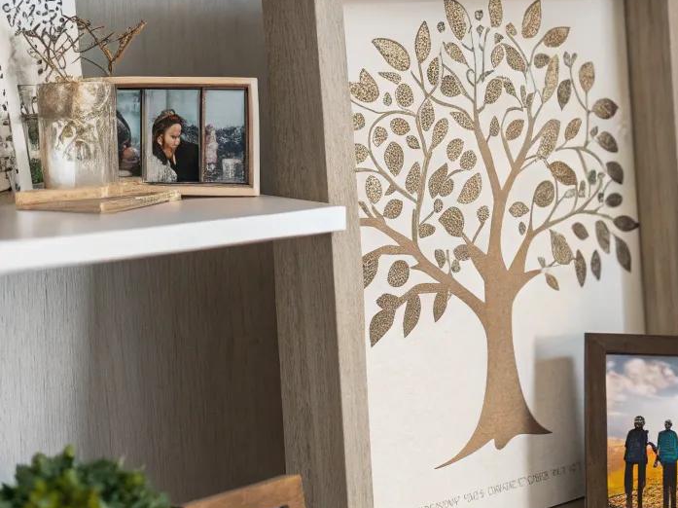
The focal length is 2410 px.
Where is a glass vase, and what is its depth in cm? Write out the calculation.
Position in the image: (78, 133)
Opposite edges: (77, 81), (80, 186)
Apparent size = sqrt((80 - 77)^2 + (186 - 81)^2) = 105 px
Actual size: about 6.2 cm
Depth = focal length * actual size / apparent size = 2410 * 6.2 / 105 = 142.3 cm
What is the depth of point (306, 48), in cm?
150.0
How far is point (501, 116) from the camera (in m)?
1.663
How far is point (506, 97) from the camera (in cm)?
166.8
